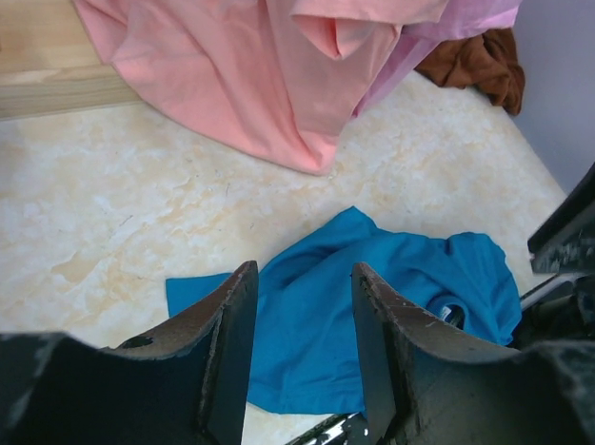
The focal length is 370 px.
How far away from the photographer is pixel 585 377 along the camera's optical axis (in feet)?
0.101

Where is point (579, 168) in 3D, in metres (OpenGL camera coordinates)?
(0.546, 0.104, -0.703)

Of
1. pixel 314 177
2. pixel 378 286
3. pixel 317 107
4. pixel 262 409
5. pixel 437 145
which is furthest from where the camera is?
pixel 437 145

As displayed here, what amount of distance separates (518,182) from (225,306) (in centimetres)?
69.9

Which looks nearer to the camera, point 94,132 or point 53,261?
point 53,261

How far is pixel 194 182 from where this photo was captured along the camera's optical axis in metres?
0.459

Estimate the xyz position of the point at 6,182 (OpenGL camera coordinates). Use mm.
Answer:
(-307, 43, -393)

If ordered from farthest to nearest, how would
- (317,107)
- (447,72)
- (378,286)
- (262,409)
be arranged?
(447,72), (317,107), (262,409), (378,286)

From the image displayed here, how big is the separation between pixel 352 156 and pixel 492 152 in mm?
296

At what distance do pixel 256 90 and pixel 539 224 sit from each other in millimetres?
516

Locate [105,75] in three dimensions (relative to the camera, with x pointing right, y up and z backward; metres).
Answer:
(-0.220, 0.168, -0.425)

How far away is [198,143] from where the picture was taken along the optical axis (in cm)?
48.5

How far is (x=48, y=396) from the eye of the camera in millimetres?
35

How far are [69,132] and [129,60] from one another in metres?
0.111

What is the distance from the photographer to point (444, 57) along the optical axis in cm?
68.8

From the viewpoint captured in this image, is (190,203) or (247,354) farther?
(190,203)

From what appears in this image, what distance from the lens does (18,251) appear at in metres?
0.369

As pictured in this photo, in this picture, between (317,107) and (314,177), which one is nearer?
(317,107)

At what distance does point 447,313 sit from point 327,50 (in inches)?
12.26

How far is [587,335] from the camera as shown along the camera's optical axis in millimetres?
426

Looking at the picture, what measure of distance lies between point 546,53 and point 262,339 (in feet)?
2.489

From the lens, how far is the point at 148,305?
383 mm

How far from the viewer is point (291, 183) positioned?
50.2 centimetres
